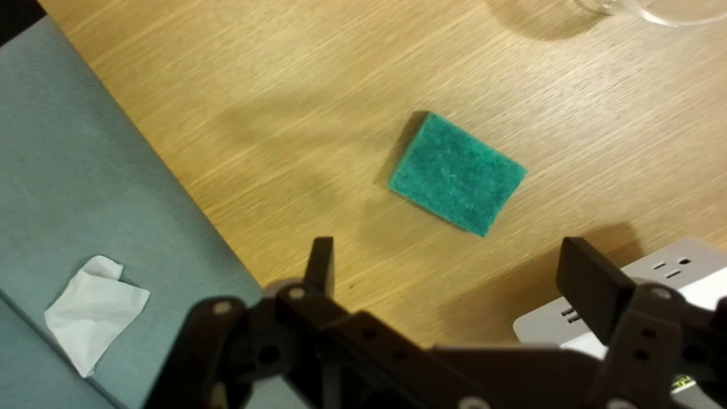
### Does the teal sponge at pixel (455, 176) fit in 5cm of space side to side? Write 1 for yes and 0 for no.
0

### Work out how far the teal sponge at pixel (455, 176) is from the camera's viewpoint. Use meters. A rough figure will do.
0.30m

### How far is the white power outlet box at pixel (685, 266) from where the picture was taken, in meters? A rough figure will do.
0.28m

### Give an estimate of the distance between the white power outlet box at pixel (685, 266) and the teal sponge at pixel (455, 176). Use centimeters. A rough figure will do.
16cm

